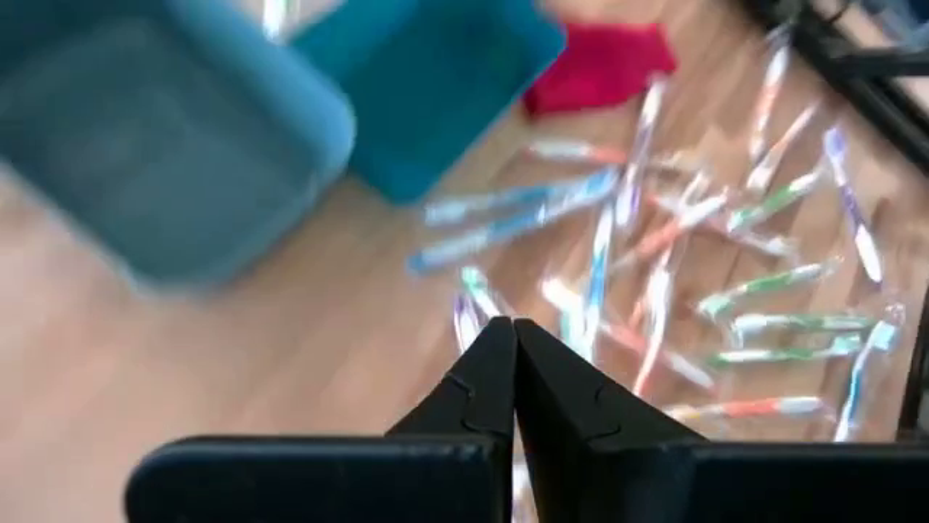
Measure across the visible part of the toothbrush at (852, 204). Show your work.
Actual size: about 18.5 cm
Edges: (830, 129), (875, 282)
Size in pixels = sqrt((875 - 830)^2 + (282 - 129)^2) = 159 px
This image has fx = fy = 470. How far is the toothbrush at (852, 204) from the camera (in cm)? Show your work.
Distance = focal length * actual size / size in pixels = 470 * 18.5 / 159 = 54.7 cm
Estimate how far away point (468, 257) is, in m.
0.351
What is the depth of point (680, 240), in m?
0.419
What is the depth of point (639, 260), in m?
0.402
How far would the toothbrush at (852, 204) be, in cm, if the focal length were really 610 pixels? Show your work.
Distance = focal length * actual size / size in pixels = 610 * 18.5 / 159 = 71.0 cm
